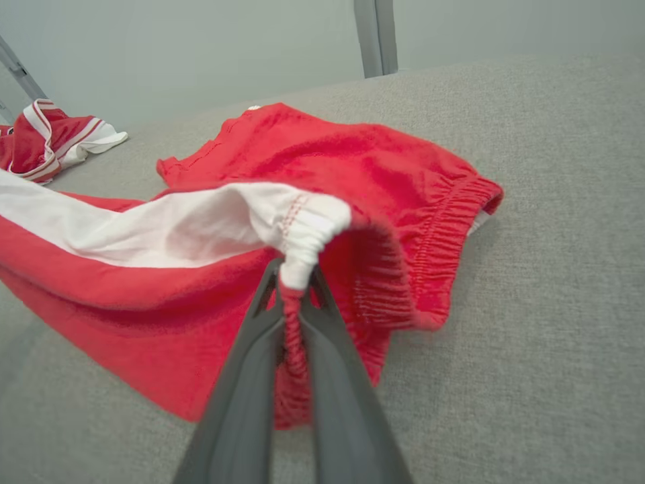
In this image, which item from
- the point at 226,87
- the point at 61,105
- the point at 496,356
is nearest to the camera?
the point at 496,356

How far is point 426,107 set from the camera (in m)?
0.29

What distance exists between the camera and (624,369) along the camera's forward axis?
134 mm

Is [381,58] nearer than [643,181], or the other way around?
[643,181]

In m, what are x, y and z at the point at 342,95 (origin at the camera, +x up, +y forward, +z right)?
(0.159, 0.361, 0.022)

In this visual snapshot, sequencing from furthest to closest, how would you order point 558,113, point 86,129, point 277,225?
point 86,129
point 558,113
point 277,225

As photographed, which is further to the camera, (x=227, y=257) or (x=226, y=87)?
(x=226, y=87)

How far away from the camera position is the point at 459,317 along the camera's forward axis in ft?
0.53

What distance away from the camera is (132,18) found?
66.8 centimetres

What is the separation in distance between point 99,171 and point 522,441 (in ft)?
1.54

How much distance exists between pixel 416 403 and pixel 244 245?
97 millimetres

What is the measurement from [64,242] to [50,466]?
144 millimetres

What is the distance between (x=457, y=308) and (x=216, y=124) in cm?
34.7

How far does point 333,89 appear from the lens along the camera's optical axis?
1.259 ft

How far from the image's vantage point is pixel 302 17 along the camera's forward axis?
2.036 feet

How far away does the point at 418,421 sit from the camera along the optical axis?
13.9cm

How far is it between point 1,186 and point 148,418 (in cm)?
14.1

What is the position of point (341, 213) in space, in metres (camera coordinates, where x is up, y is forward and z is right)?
(0.007, 0.079, 0.005)

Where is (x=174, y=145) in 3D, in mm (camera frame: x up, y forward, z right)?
(116, 377, -177)

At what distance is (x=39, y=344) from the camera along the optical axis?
22.0cm

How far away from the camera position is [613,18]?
55.6cm

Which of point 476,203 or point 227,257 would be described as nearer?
point 227,257

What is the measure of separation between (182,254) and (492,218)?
6.43 inches
